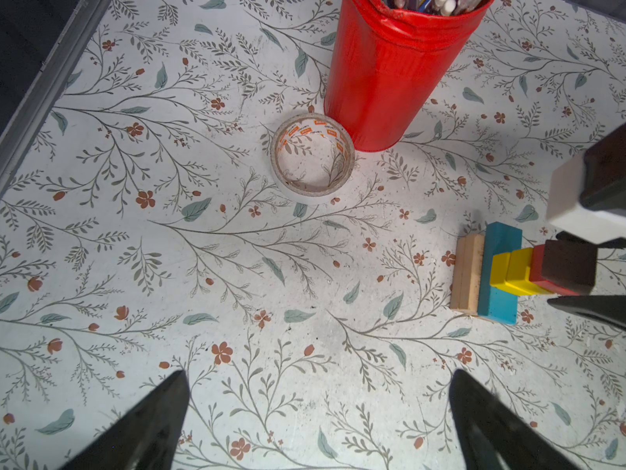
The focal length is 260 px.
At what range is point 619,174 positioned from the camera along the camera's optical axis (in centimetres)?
10.1

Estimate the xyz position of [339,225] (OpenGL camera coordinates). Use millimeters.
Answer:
(29, 10, -290)

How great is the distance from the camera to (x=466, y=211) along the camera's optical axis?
31.1 centimetres

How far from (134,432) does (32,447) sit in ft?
0.879

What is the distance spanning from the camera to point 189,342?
251 mm

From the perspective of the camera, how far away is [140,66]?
1.001 feet

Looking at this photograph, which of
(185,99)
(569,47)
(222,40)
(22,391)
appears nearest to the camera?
(22,391)

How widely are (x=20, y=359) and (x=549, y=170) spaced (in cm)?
59.8

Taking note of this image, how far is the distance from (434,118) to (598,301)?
0.246 m

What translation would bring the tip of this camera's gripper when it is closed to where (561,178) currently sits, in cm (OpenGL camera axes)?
(12.0, 7.7, -3.1)

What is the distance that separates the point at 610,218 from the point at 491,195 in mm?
235

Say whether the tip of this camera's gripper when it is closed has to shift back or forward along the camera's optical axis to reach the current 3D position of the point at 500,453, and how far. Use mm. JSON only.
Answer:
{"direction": "back", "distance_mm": 26}

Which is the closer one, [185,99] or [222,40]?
[185,99]

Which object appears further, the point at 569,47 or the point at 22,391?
the point at 569,47

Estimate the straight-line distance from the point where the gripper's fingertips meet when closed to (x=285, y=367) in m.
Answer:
0.176

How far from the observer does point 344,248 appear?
0.285 metres

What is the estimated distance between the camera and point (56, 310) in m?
0.244

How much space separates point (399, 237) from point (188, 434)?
26.9 cm

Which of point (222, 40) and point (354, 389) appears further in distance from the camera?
point (222, 40)

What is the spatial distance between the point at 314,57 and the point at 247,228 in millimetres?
222

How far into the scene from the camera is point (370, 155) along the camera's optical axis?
0.313m

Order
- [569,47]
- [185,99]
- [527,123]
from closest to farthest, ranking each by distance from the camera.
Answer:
1. [185,99]
2. [527,123]
3. [569,47]

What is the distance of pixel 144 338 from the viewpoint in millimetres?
247

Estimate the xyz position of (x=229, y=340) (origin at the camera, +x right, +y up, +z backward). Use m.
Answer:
(-0.079, -0.094, -0.254)

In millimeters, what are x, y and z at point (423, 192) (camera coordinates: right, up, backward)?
(131, 47, -310)

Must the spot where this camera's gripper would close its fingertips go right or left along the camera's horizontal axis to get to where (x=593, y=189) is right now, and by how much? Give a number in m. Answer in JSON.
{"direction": "right", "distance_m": 0.114}

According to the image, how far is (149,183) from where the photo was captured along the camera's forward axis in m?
0.278
